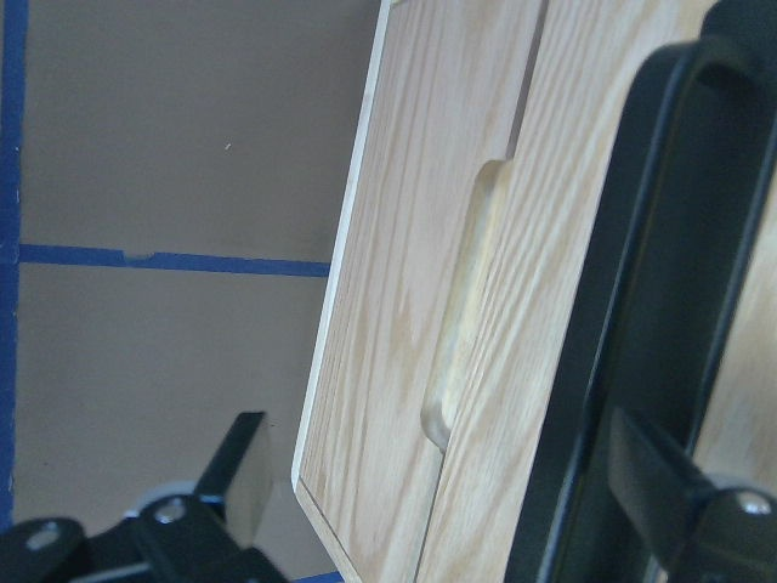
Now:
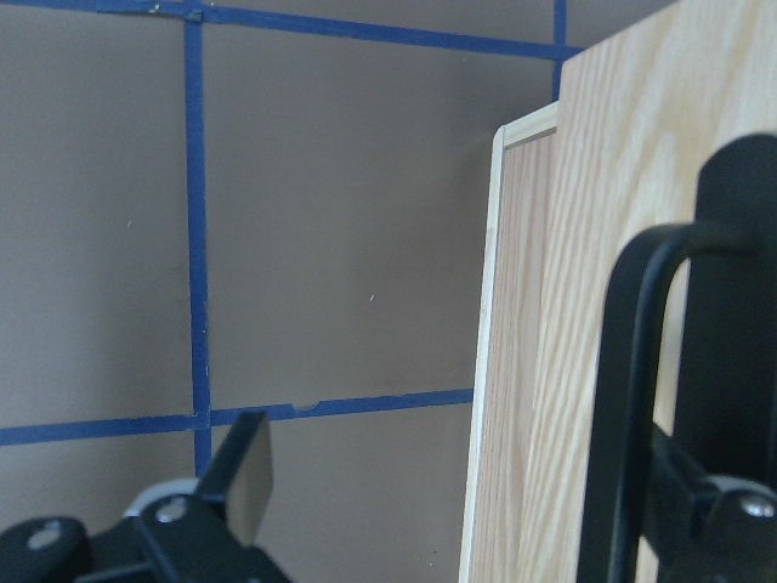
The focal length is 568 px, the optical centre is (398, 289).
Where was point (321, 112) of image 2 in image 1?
out of view
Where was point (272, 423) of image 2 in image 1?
[97, 268]
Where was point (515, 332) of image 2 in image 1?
[377, 200]
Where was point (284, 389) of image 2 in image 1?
[115, 232]
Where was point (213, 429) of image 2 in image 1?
[21, 265]
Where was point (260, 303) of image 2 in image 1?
[92, 128]
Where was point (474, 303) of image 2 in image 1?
[340, 172]
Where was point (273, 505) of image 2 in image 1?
[93, 360]
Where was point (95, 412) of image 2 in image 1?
out of view
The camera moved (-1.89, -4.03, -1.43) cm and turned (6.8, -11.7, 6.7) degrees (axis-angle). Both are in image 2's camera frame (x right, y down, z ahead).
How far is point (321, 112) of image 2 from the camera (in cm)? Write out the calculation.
Match in image 1: out of view, so can't triangulate
Estimated depth: about 34.8 cm
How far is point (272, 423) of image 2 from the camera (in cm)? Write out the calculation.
Match in image 1: (97, 268)
Lens distortion: small
Without the rotation = (97, 268) rotated by (-6.8, 11.7, -6.7) degrees = (235, 361)
Shift in y = 361 - 423 = -62 px
Pixels from centre = 361 - 289 = 72 px
Depth = (focal length * move down - pixels from centre * move ahead) / shift = (568 * (-4.03) - 72 * (-1.43)) / (-62) = (-2289.04 - (-102.96)) / (-62) = -2186.08 / (-62) = 35.3 cm
